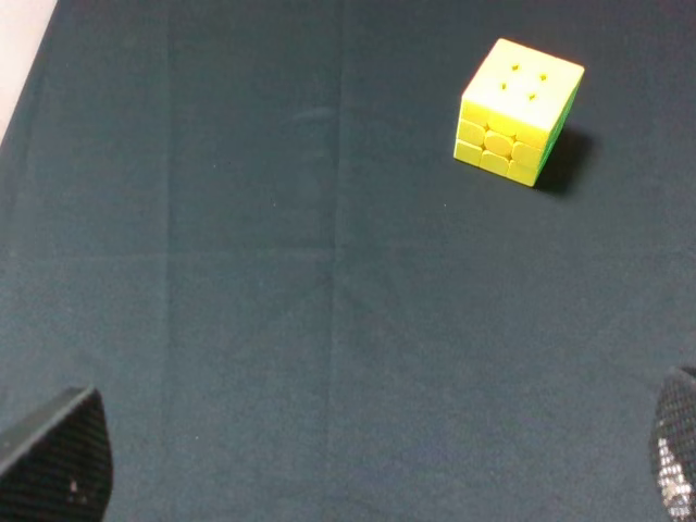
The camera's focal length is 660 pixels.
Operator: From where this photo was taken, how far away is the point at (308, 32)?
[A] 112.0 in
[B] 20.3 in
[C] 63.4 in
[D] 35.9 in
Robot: [B]
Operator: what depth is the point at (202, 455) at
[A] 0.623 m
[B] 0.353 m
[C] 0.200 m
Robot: [B]
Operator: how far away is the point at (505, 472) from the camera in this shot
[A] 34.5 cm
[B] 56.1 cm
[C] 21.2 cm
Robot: [A]
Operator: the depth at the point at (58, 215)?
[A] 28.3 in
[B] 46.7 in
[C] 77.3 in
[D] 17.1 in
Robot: [D]
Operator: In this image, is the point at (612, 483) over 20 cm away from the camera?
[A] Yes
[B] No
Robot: [A]
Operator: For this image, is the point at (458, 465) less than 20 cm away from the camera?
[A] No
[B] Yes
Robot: [A]
